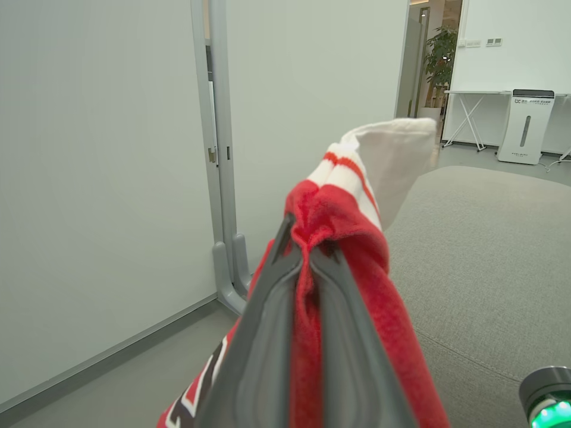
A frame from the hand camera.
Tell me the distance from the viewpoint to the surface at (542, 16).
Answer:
~264.0 cm.
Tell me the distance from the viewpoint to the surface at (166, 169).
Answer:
~66.6 cm.
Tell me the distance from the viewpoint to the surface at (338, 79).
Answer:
~99.9 cm.
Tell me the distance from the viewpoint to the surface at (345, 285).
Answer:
~7.0 cm.
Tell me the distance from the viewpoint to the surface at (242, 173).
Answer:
~82.2 cm.
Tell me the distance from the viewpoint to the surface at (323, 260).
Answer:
~7.7 cm.
